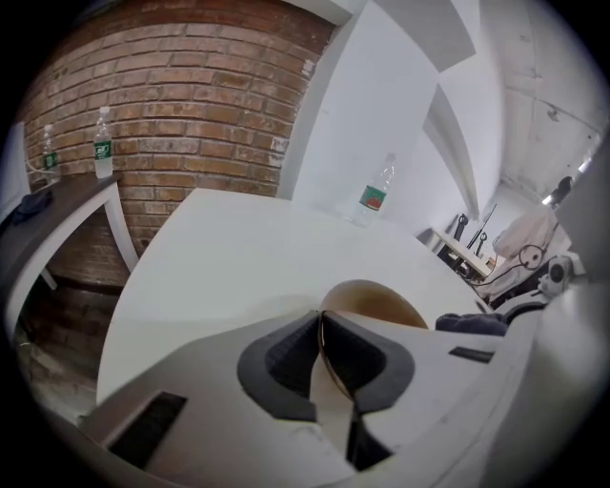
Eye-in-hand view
How far is pixel (346,122) beyond the bowl at (382,303) as seen from the camera?
Options: 9 centimeters | 12 centimeters | 18 centimeters

18 centimeters

Which one is closer to the lens, pixel (354,275) or pixel (338,209), in this image?
Options: pixel (338,209) | pixel (354,275)

pixel (354,275)

Which lies at a shorter distance from the camera: pixel (281,311) or pixel (258,223)?
Options: pixel (258,223) | pixel (281,311)

pixel (281,311)

Camera distance of pixel (311,128)?
Options: 47 centimeters | 32 centimeters | 22 centimeters

32 centimeters

Camera distance of pixel (240,311)?
Options: 3 centimeters | 1 centimeter | 12 centimeters | 6 centimeters

12 centimeters

The bowl at (382,303) from pixel (346,122), distance?
Options: 43 centimeters | 62 centimeters

43 centimeters

